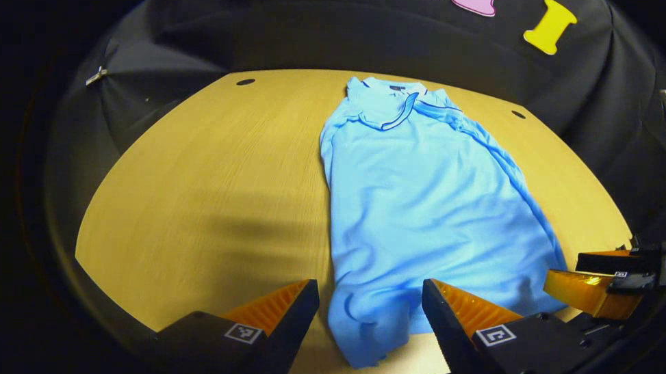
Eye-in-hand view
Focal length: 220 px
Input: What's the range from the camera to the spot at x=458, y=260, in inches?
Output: 6 inches from the camera.
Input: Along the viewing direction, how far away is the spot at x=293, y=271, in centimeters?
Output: Somewhere near 17 centimeters.
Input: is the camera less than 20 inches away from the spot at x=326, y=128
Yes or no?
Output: Yes
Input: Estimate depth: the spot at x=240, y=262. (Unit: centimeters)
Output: 17 centimeters from the camera.
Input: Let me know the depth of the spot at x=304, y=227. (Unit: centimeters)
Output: Roughly 20 centimeters.
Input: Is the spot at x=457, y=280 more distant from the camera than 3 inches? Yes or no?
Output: Yes
